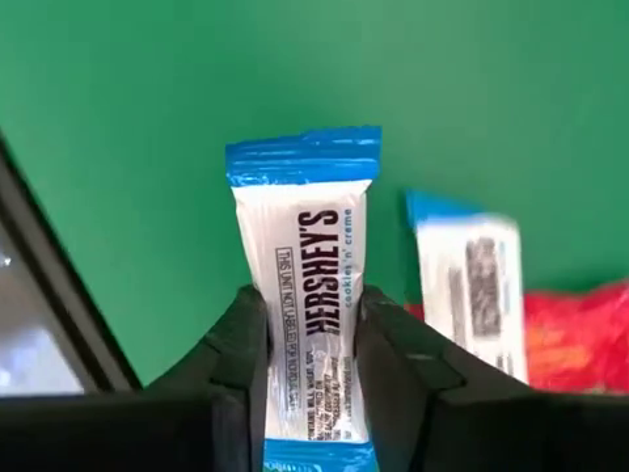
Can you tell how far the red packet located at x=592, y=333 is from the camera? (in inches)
The red packet located at x=592, y=333 appears at a camera distance of 5.8 inches.
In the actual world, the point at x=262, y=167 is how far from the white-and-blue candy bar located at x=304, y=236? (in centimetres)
The white-and-blue candy bar located at x=304, y=236 lies at a distance from the point at x=262, y=167 of about 1.7 centimetres.
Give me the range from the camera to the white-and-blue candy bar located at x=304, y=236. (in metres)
The white-and-blue candy bar located at x=304, y=236 lies at roughly 0.090 metres from the camera.
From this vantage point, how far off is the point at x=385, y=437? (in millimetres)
Along the camera's viewing axis, the point at x=385, y=437 is 84 millimetres out.
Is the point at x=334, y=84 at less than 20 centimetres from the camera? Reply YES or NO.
YES
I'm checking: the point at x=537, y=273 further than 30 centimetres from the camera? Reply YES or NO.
NO
